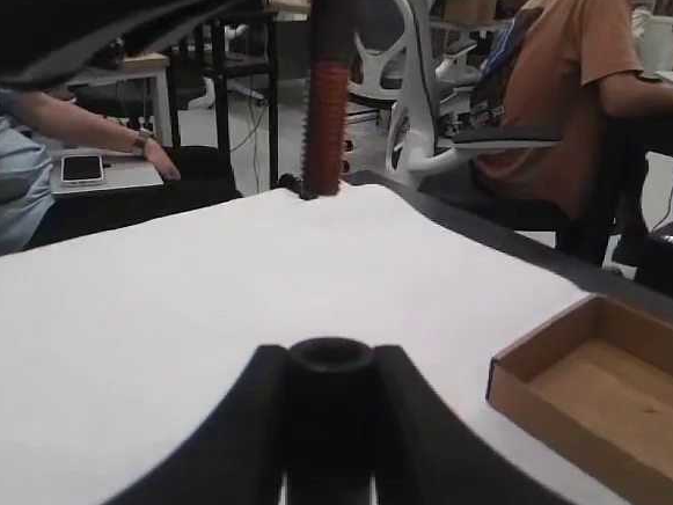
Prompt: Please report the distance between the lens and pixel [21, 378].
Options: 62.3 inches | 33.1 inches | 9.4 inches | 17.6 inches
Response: 17.6 inches

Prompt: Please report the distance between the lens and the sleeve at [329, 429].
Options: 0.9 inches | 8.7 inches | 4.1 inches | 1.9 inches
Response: 4.1 inches

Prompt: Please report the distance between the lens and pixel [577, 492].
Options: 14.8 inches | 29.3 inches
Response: 14.8 inches

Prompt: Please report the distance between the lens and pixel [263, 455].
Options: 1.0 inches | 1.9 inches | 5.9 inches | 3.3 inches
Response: 3.3 inches

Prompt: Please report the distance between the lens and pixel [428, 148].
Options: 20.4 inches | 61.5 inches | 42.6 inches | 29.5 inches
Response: 61.5 inches

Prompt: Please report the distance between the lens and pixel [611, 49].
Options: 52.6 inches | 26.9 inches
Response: 52.6 inches

